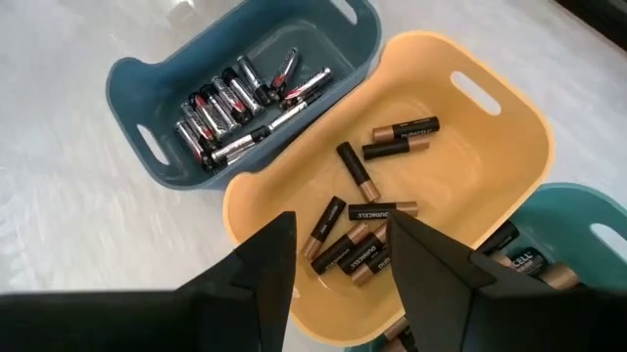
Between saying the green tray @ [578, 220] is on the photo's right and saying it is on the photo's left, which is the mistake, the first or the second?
the second

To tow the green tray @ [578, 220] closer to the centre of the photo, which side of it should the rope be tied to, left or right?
left

